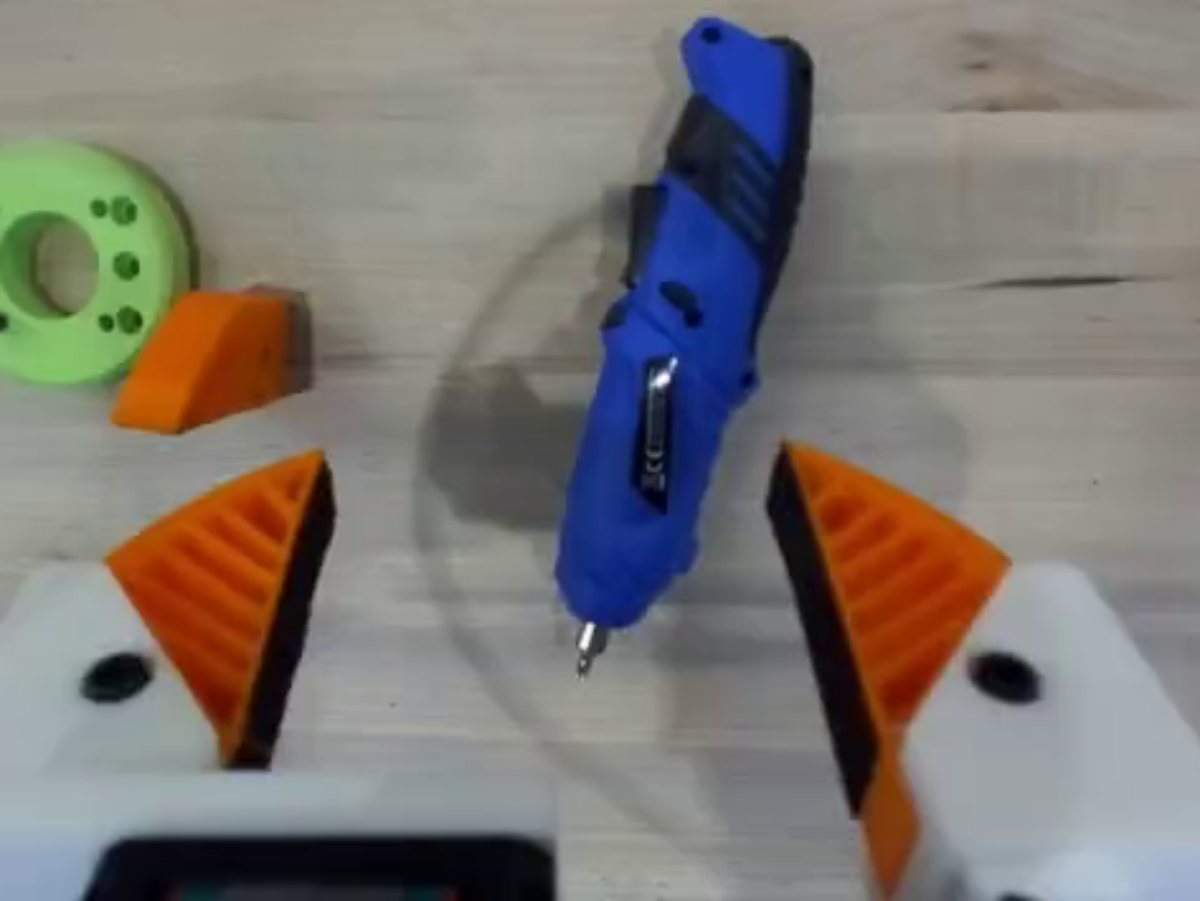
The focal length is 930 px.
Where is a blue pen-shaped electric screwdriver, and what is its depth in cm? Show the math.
Pixel: (714, 214)
Edge pixels: (602, 335), (755, 371)
Span in the image = √((755 − 602)² + (371 − 335)²) = 157 px
Actual span ≈ 5.2 cm
Distance from the camera = focal length × actual span / span in the image = 930 × 5.2 / 157 = 30.8 cm
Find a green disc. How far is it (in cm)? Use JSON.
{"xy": [44, 181], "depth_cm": 32.7}
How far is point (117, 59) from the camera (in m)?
0.339
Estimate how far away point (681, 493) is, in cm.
30.8
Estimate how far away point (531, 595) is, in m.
0.359
